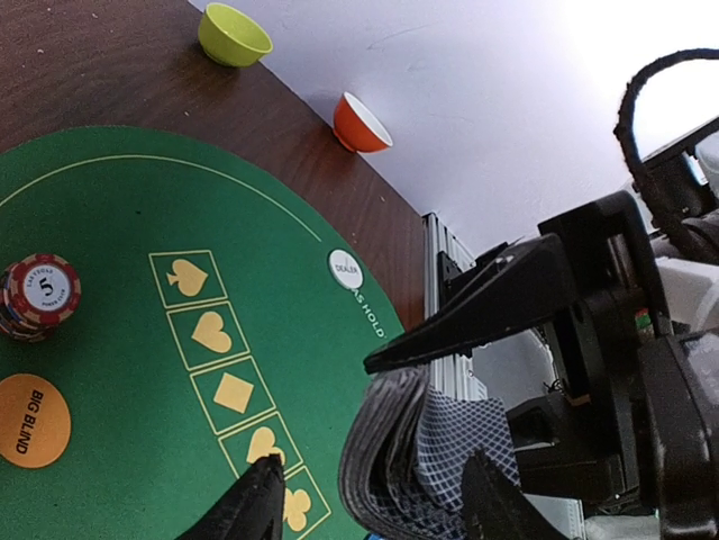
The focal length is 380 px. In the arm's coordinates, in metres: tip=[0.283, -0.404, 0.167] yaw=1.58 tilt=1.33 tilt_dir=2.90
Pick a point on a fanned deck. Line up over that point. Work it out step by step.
Fanned deck: at (421, 456)
Spot straight below the gripper: (373, 473)
Gap right in the picture ≈ 0.003 m
Gap up in the picture ≈ 0.002 m
Picture right, in the arm's axes = (cos(yaw), sin(yaw)) = (cos(1.58), sin(1.58)) = (-0.009, 1.000)
Picture up, in the arm's axes = (-sin(yaw), cos(yaw)) = (-1.000, -0.009)
Move = gap right × picture right + gap up × picture up = 0.003 × (-0.009, 1.000) + 0.002 × (-1.000, -0.009) = (-0.002, 0.003) m
New position = tip + move = (0.283, -0.404) + (-0.002, 0.003) = (0.281, -0.401) m
Distance to move = √((-0.002)² + 0.003²) = 0.004 m
Lined up already (within 0.02 m)? 0.004 < 0.02, so yes
